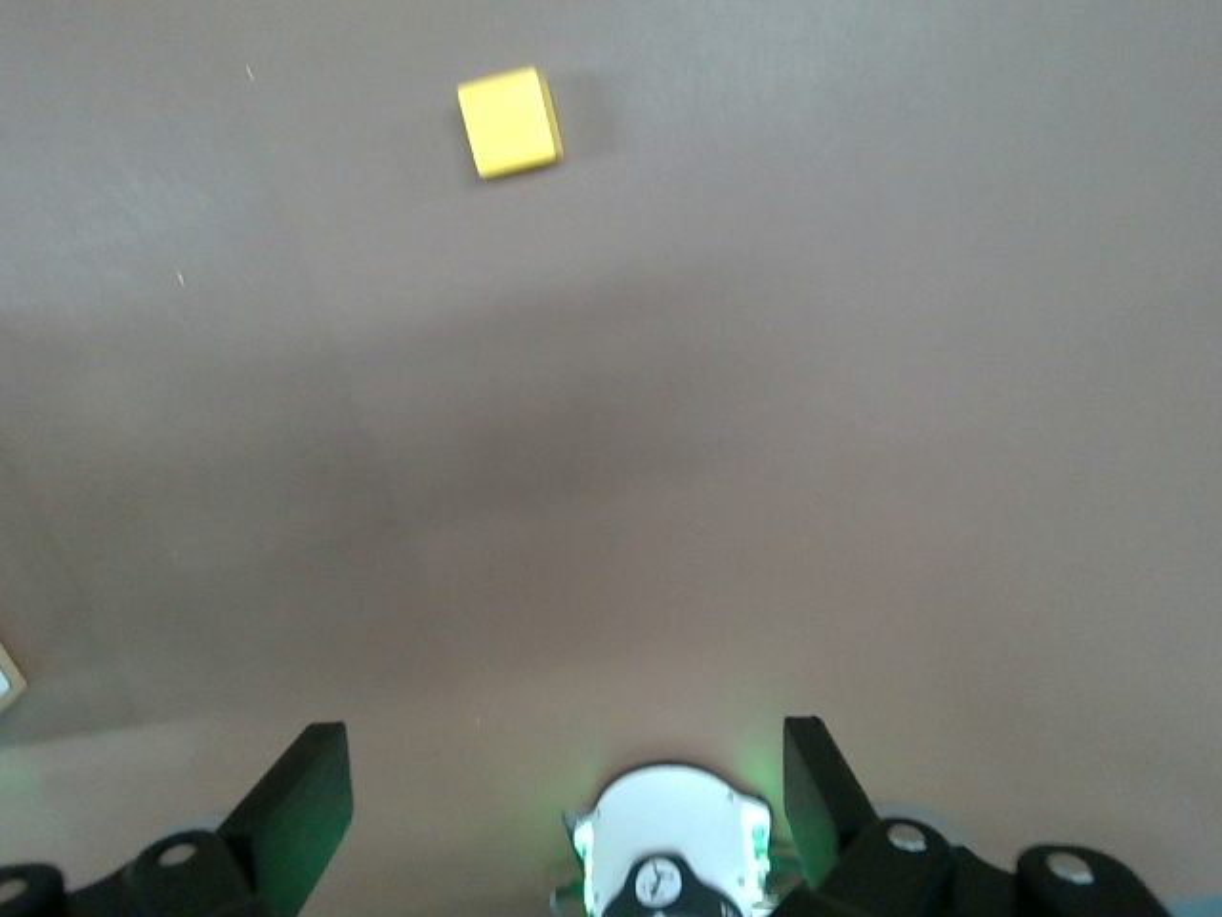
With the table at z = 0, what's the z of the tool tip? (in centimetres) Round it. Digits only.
40
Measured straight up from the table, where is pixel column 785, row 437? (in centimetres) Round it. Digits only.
0
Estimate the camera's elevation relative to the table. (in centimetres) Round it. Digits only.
53
